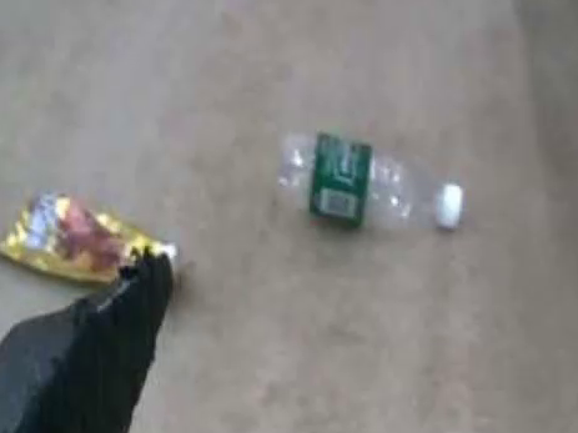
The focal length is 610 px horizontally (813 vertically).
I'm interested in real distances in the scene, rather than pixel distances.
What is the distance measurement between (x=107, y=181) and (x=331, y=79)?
26.9 cm

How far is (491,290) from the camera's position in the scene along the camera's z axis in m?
0.539

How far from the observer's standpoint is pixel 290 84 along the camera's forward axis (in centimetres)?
74.6

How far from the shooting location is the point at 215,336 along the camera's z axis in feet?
1.801

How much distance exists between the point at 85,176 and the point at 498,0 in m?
0.544

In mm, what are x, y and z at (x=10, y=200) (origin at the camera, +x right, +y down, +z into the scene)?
(-286, -11, 678)

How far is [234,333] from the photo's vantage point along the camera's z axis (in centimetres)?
54.6

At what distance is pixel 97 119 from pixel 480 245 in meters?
0.449

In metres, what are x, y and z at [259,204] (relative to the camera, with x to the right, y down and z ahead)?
(-0.028, -0.009, 0.636)

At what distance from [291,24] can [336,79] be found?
0.112 metres

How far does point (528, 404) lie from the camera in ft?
1.539

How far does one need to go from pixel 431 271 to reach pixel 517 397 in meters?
0.124

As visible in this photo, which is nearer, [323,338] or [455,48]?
[323,338]

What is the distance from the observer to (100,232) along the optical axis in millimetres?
628

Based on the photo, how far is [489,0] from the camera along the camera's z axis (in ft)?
2.643

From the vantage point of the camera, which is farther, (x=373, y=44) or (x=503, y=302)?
(x=373, y=44)

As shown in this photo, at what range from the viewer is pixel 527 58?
2.387 feet

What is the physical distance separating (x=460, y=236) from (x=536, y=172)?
11.1 cm

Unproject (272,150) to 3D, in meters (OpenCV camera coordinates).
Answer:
(-0.015, -0.054, 0.682)

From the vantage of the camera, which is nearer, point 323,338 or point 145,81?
point 323,338

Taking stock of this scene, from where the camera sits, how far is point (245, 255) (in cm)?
59.8
